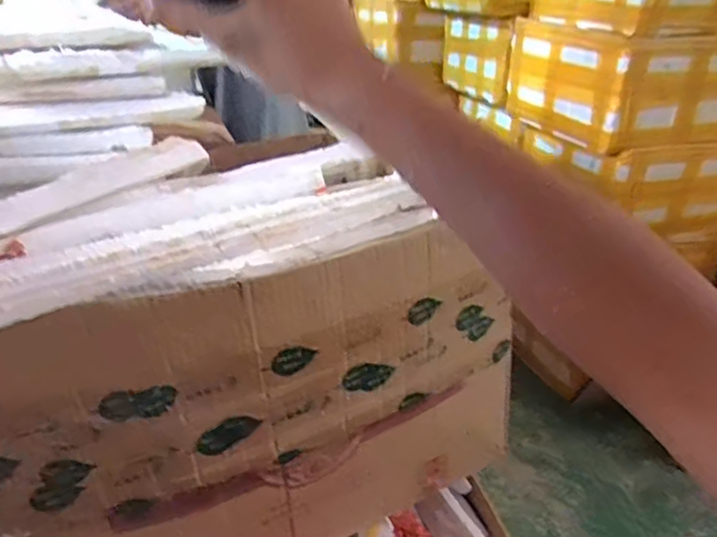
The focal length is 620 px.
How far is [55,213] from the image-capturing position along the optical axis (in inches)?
25.79

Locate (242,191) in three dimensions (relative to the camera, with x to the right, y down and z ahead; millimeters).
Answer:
(-136, -89, 747)

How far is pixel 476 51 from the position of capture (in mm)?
1860

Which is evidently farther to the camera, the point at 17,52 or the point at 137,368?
the point at 17,52

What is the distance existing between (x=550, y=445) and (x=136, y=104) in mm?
1151

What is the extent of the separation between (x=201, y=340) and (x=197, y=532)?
21.6cm

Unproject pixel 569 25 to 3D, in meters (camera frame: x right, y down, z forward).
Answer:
(0.487, -0.556, 1.460)

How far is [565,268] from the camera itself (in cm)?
34.2

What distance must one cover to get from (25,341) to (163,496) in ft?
0.630

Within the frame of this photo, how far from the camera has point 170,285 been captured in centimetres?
56.1

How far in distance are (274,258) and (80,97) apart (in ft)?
1.234

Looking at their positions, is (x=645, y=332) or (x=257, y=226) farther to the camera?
(x=257, y=226)

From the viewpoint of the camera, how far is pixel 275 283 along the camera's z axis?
527 mm

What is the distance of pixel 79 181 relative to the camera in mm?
715

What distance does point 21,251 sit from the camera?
61.7 centimetres

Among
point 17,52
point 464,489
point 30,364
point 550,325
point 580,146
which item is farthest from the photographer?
point 580,146

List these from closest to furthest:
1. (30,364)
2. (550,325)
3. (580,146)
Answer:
(550,325), (30,364), (580,146)

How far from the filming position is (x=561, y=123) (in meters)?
1.508

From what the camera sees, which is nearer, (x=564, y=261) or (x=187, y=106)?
(x=564, y=261)

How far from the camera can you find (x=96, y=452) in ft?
1.763

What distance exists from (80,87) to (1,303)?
434 millimetres

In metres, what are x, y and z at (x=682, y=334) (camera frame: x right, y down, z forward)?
(0.161, 0.033, 0.299)

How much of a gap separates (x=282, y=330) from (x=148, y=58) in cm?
49.8
